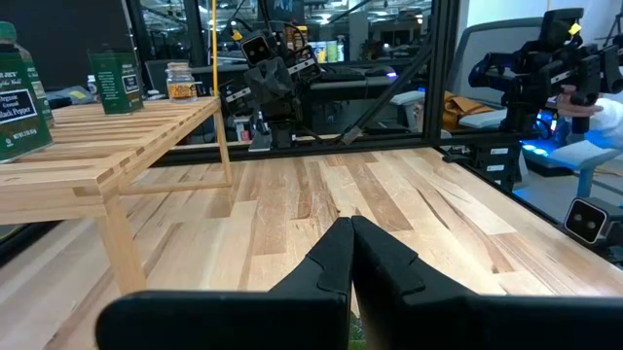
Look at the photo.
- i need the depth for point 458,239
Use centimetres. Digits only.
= 41.2
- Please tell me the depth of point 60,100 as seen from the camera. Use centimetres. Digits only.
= 187.3
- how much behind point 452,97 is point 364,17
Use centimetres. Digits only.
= 145.4
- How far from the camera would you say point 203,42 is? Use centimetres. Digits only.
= 109.5
